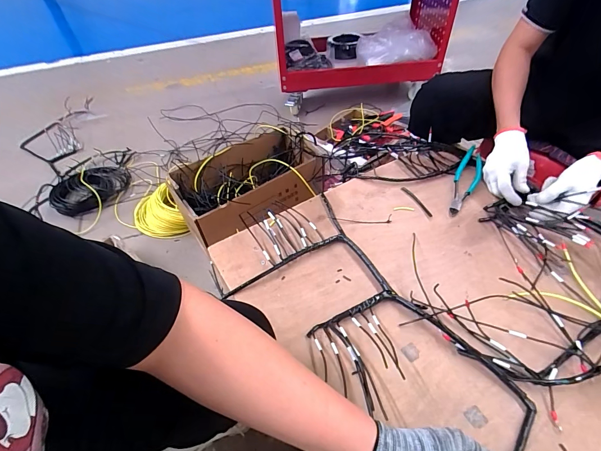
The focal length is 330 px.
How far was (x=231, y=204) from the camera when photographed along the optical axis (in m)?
0.79

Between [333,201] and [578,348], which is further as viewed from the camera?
[333,201]

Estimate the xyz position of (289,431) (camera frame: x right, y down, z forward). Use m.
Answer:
(-0.010, 0.185, 0.293)

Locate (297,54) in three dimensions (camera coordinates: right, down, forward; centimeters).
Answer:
(-1.3, -69.4, 133.3)

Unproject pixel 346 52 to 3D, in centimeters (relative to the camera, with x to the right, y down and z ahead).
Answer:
(20.5, -77.8, 147.1)

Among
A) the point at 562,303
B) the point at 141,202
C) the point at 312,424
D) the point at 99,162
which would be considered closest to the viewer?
the point at 312,424

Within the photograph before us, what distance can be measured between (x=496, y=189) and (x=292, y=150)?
1.779 feet

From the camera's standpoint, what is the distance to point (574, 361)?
46.0 cm

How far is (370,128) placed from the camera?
122.5cm

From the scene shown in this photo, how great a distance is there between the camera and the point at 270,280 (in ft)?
1.90

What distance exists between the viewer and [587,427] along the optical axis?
41.8 centimetres

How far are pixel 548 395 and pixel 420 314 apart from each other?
187mm

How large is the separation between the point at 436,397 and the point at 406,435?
0.577 ft

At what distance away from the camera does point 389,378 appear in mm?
469

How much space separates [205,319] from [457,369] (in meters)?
0.38

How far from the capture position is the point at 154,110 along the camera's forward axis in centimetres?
149.7

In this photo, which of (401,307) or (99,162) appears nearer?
(401,307)

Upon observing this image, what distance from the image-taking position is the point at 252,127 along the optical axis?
135.0 centimetres

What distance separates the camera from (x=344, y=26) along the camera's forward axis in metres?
2.21

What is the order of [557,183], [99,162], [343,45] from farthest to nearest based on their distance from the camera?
[343,45], [99,162], [557,183]

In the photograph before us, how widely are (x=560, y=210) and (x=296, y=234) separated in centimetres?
50.0

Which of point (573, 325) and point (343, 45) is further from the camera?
point (343, 45)

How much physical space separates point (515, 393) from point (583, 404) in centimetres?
8.5
